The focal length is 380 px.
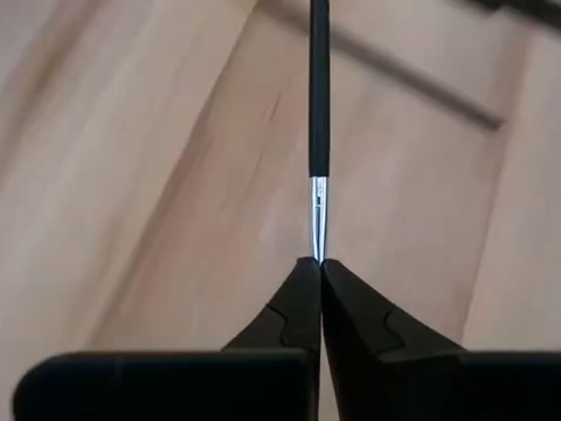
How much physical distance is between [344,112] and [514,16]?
0.115 meters

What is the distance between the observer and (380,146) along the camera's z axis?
0.177m

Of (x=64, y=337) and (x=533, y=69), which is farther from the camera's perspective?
(x=533, y=69)

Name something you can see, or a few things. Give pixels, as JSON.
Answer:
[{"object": "brush", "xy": [317, 105]}]

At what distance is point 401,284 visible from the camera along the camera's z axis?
0.159 meters

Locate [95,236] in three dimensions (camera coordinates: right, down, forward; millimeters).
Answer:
(-79, 11, 160)

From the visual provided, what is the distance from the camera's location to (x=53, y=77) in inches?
7.18

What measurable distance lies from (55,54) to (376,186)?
0.553 ft

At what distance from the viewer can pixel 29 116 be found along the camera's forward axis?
0.578 ft

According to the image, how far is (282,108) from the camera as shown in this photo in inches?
7.14

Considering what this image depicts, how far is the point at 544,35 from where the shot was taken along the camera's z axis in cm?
19.9

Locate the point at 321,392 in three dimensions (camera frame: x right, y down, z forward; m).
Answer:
(0.016, 0.070, 0.145)

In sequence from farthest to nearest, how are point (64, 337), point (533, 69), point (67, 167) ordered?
point (533, 69)
point (67, 167)
point (64, 337)

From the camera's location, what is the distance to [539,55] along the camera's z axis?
195mm

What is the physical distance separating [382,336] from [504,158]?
15.2cm

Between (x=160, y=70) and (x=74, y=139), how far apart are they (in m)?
0.052

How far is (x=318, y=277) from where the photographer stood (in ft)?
0.301
